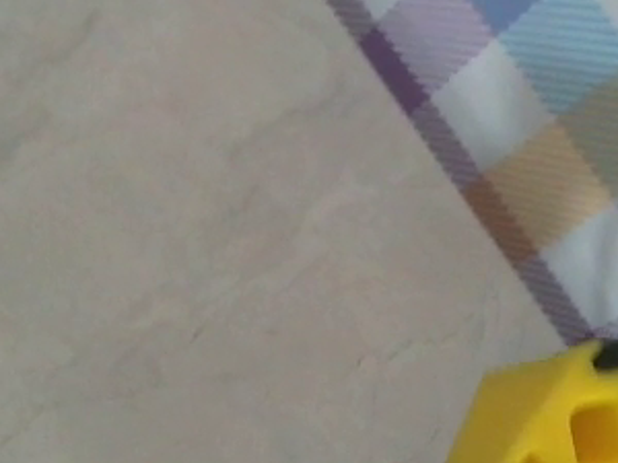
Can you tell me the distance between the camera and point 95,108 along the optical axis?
0.49 meters

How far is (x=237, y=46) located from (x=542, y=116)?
273 mm

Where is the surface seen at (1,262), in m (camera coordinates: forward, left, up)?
(0.403, 0.148, -0.015)

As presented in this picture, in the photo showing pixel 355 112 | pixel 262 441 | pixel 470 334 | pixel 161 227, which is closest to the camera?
pixel 262 441

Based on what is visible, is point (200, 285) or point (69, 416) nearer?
point (69, 416)

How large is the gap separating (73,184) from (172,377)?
120 millimetres

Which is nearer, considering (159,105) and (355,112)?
(159,105)

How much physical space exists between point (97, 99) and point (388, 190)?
23.0 cm

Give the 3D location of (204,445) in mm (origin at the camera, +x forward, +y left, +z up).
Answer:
(416, 52, -109)

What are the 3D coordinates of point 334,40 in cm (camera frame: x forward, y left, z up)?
(68.4, -2.3, 16.2)

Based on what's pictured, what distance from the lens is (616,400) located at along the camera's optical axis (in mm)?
137

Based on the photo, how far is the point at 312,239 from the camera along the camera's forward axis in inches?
21.27

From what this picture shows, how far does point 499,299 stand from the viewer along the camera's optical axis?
63.3 centimetres

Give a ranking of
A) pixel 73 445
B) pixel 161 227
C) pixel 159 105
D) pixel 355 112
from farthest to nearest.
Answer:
1. pixel 355 112
2. pixel 159 105
3. pixel 161 227
4. pixel 73 445

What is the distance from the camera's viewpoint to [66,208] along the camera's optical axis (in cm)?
44.2

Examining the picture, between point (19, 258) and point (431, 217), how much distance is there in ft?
1.08

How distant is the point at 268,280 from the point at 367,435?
0.11m

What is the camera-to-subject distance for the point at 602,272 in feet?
2.29

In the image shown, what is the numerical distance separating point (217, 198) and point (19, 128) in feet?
0.40

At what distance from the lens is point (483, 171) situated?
74.2 centimetres

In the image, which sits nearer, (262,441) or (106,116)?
(262,441)

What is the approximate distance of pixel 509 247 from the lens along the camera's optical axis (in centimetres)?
74.3

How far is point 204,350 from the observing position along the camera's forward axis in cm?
44.5
